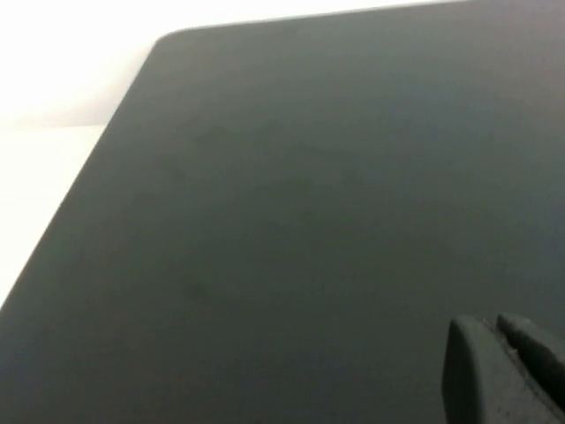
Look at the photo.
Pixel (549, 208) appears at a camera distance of 0.286 m.
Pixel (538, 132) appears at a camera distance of 0.330 m.
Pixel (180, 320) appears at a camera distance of 0.249 m.
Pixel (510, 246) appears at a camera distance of 0.265 m.
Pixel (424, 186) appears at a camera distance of 0.312 m.
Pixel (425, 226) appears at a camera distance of 0.286 m.
